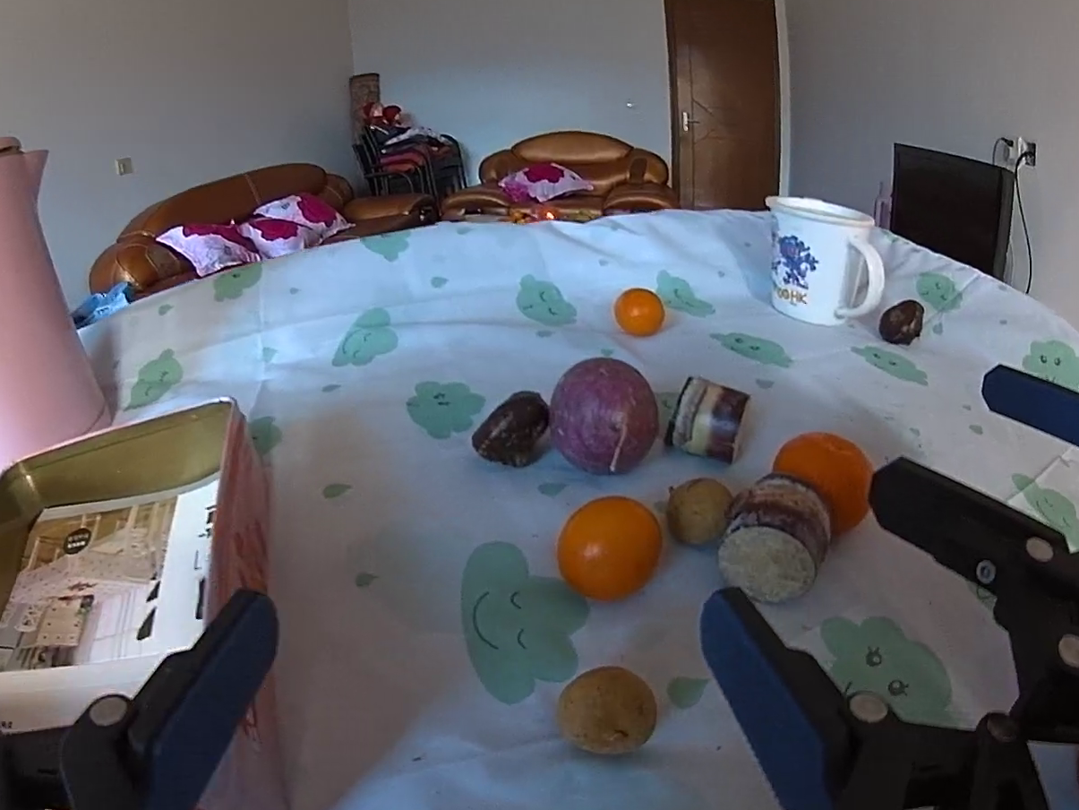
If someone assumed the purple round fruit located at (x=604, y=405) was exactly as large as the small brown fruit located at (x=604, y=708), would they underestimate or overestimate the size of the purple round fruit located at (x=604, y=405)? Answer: underestimate
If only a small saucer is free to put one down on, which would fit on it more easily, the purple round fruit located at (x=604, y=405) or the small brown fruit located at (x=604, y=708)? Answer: the small brown fruit
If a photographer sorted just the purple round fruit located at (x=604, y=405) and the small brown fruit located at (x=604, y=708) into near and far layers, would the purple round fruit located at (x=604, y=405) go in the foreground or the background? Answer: the background
